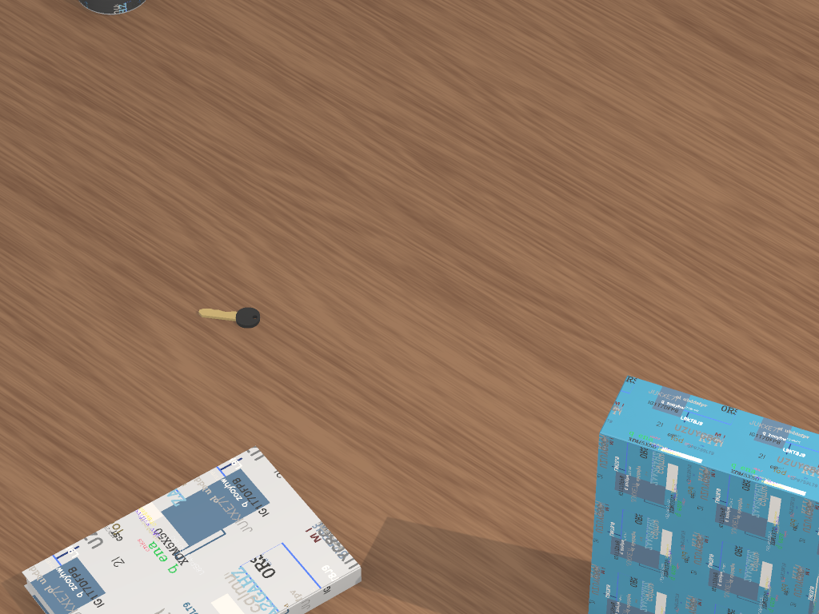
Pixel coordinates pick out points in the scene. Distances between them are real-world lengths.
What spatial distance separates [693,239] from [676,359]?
130 millimetres

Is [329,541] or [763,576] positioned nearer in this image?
[763,576]

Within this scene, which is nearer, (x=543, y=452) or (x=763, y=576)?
(x=763, y=576)

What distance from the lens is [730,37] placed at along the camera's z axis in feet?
9.019

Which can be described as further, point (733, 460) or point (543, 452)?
point (543, 452)

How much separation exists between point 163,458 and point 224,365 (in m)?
0.103

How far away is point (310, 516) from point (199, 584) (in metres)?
0.102

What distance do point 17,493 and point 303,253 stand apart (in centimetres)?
32.4

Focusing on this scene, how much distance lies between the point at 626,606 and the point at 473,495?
0.570 ft

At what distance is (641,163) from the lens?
2.650 m

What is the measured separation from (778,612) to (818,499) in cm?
13.6

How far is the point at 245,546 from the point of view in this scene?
7.760 feet

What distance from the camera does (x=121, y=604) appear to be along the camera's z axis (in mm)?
2330

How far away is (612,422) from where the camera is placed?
2.179m

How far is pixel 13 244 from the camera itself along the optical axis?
259.3 cm

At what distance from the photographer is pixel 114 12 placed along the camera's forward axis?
276.5cm

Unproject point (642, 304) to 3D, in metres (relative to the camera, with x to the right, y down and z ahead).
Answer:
(0.186, -0.002, 2.546)

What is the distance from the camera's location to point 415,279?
8.416 ft

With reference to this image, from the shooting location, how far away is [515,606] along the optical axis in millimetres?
2349

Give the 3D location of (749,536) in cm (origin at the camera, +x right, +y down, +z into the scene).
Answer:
(23.3, 15.8, 219.0)

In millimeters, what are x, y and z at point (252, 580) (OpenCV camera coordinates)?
(-115, 201, 2345)
